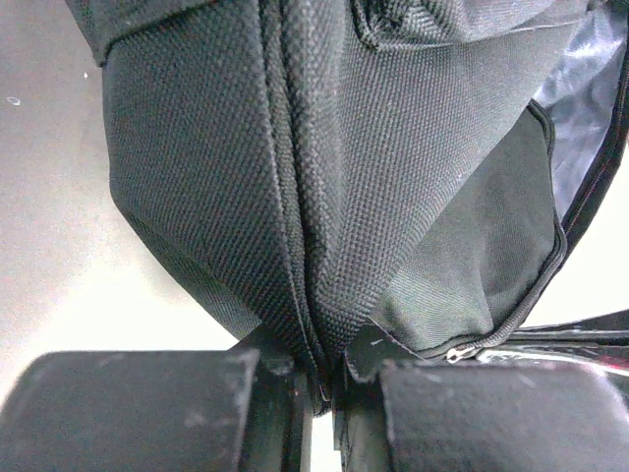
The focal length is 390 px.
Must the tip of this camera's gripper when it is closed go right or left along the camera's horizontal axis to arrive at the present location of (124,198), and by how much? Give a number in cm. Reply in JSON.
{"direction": "left", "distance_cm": 5.2}

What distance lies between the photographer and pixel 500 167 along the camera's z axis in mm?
263

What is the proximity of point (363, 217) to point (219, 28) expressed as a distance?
5.0 cm

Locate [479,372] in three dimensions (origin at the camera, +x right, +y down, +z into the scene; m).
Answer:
(0.014, 0.012, 0.033)

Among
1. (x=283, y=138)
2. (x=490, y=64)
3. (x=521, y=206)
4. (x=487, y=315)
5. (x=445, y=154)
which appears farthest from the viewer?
(x=521, y=206)

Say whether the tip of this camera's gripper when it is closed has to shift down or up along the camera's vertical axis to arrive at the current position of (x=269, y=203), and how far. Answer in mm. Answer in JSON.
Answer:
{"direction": "up", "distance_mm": 26}

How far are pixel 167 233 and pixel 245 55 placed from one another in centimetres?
4.7

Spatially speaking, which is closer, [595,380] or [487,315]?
[595,380]

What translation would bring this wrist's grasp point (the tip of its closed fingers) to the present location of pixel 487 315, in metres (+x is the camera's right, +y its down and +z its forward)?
(0.091, 0.024, 0.060)

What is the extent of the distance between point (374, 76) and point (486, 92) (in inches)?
2.38

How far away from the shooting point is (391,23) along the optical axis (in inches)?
3.87

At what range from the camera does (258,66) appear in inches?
2.91

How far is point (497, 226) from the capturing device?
24.6cm

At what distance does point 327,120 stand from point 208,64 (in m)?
0.027

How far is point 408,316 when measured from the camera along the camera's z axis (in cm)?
17.7

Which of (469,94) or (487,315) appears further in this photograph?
(487,315)

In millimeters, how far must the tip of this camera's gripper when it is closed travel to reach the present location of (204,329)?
73

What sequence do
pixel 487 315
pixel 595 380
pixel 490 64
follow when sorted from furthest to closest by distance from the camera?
pixel 487 315, pixel 490 64, pixel 595 380

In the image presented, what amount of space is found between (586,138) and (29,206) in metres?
0.332

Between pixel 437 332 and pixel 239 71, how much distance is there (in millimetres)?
159

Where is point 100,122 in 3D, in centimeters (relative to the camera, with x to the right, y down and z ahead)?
(-8.2, -4.3, 14.3)

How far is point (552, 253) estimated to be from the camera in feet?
0.860

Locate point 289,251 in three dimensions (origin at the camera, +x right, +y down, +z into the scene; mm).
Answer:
(-6, 3, 81)

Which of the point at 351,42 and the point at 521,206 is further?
the point at 521,206

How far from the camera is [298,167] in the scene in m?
0.080

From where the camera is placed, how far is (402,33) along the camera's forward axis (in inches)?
3.99

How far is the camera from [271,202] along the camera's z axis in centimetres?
7.9
